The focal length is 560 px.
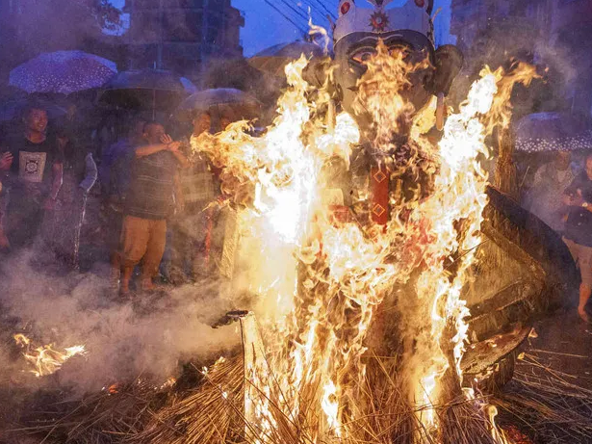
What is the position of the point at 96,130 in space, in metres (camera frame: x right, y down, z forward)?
(-4.50, -2.10, 13.10)

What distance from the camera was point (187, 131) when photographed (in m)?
9.04

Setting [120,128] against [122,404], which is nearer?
[122,404]

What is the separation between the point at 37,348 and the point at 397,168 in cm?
349

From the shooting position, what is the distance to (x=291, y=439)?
301cm

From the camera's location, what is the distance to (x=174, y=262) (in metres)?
8.00

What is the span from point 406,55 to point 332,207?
41.6 inches

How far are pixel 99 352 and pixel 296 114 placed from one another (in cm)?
255

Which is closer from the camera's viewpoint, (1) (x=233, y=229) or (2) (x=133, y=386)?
(2) (x=133, y=386)

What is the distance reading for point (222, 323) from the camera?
139 inches

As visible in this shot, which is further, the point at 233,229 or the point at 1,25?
the point at 1,25

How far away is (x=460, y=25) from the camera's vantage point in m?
35.4

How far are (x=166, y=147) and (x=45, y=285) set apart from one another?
81.3 inches

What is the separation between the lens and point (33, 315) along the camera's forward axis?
5.61 m

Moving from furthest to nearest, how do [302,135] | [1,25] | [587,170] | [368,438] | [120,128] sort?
[1,25], [120,128], [587,170], [302,135], [368,438]

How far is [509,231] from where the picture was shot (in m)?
3.49

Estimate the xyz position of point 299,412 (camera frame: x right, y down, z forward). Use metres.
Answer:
(0.03, 1.07, 3.21)

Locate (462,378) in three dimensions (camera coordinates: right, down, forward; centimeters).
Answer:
(109, 102, 360)

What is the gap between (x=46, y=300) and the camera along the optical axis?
19.4ft

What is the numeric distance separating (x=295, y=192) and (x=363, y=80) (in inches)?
32.3

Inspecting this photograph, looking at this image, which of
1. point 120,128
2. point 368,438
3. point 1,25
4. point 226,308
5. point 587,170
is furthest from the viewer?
point 1,25

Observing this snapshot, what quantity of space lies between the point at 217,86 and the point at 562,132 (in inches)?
494

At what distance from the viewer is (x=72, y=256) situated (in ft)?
26.0
